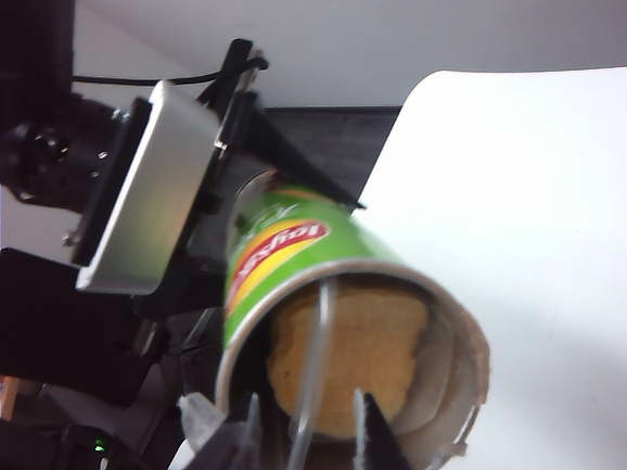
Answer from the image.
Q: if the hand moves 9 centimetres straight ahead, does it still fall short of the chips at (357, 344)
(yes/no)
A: no
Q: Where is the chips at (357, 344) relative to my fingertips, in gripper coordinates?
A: right: 0.9 centimetres, down: 3.2 centimetres, forward: 4.4 centimetres
